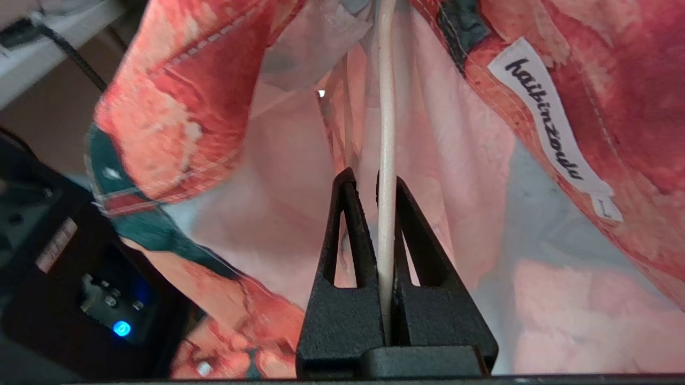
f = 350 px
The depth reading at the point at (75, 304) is 26.9 cm.
